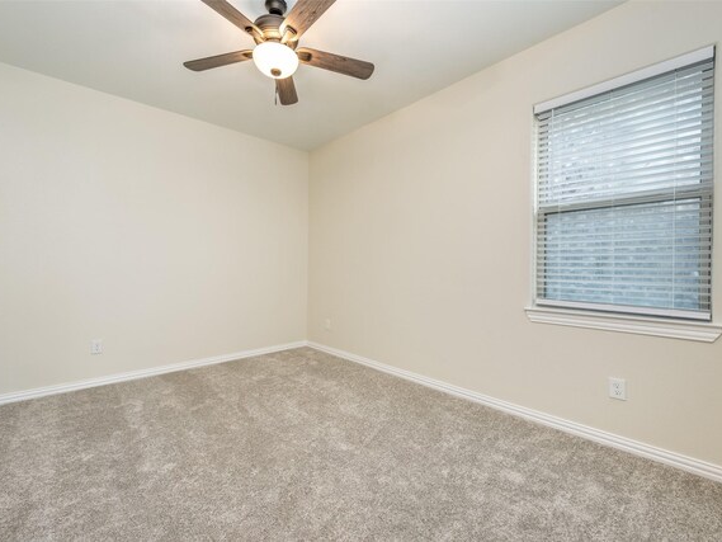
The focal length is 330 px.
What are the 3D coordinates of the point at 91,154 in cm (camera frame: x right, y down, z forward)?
(-233, -101, 279)

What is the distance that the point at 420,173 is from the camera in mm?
3025

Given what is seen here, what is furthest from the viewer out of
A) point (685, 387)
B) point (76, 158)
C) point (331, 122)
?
point (331, 122)

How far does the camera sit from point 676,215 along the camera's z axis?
1850mm

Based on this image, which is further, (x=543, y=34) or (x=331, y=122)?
(x=331, y=122)

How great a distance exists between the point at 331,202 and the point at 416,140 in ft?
4.36

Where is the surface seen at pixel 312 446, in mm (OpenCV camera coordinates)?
(-289, 1033, 1956)

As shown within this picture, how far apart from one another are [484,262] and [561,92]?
1.21 meters

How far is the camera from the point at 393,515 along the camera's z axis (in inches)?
56.4

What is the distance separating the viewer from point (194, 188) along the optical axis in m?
3.39

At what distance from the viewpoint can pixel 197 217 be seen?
3.42 m

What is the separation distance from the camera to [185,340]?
334 centimetres

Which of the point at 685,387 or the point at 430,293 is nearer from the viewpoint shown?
the point at 685,387

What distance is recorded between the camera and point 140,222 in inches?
120

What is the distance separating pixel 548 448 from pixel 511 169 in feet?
5.97

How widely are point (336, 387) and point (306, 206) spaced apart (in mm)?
2427

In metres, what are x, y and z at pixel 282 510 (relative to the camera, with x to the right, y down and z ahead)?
(-0.35, 1.04, 1.44)

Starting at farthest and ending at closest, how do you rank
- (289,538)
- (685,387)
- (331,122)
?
1. (331,122)
2. (685,387)
3. (289,538)

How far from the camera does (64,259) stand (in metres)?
2.67

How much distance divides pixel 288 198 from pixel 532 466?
358 cm

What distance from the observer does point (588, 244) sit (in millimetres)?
2173

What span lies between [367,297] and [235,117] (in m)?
2.28
